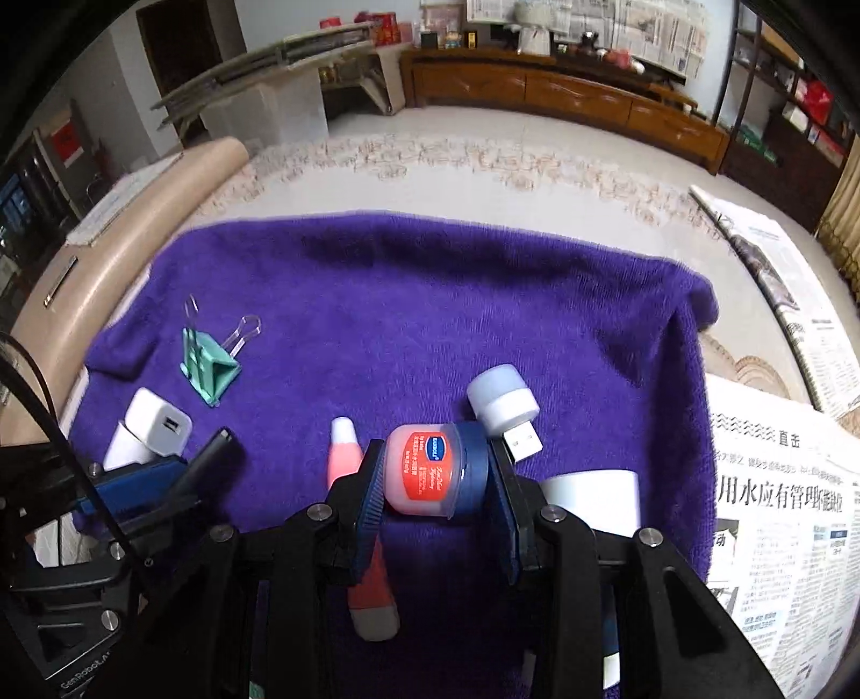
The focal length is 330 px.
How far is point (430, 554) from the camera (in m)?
0.111
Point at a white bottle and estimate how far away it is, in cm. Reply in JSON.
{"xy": [592, 492], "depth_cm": 8.8}
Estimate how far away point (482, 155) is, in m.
0.268
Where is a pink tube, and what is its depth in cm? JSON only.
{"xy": [344, 457], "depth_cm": 12.0}
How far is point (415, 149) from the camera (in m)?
0.283
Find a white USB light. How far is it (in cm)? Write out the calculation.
Pixel: (503, 406)
Opposite edges: (482, 372), (535, 453)
Apparent size = sqrt((535 - 482)^2 + (453 - 372)^2) = 97 px
Real size: about 3.6 cm
Distance from the camera = focal length * real size / apparent size = 330 * 3.6 / 97 = 12.2 cm
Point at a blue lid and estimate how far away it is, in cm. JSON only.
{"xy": [472, 470], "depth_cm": 10.5}
